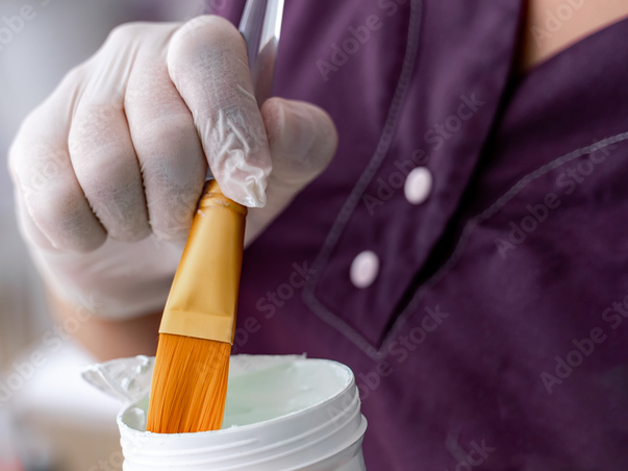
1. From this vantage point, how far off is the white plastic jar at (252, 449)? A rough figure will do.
About 29 centimetres.
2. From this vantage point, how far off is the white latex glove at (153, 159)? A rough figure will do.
About 34 centimetres.
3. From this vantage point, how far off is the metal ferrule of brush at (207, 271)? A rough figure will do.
About 32 centimetres.
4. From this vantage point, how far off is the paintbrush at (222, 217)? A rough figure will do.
About 33 centimetres.
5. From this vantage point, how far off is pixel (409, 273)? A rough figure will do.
About 38 centimetres.
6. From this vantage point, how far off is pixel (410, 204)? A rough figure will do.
About 39 centimetres.
